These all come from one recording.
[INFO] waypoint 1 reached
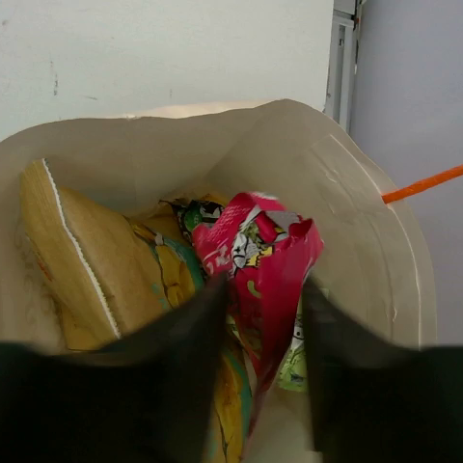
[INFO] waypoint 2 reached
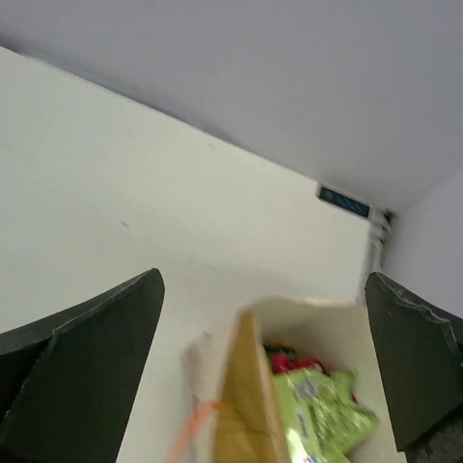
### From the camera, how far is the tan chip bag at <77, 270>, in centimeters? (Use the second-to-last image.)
Roughly 13.9 cm from the viewpoint.

